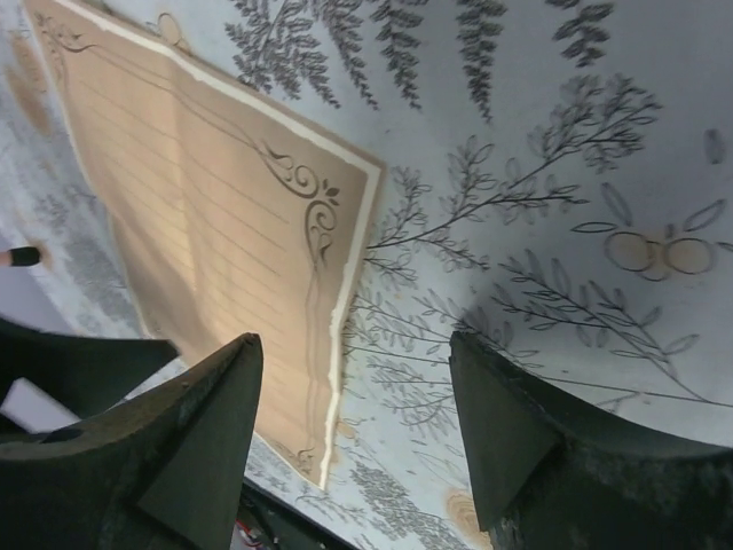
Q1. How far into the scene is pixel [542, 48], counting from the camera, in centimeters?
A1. 9.1 centimeters.

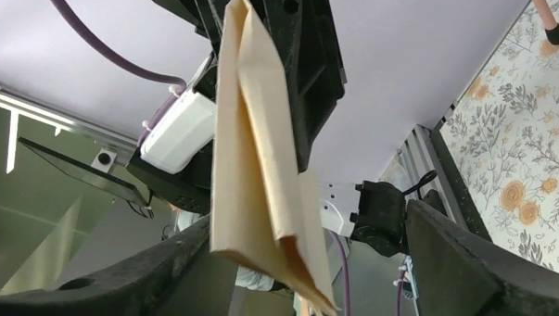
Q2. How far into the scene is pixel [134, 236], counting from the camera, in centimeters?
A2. 261.6 centimeters.

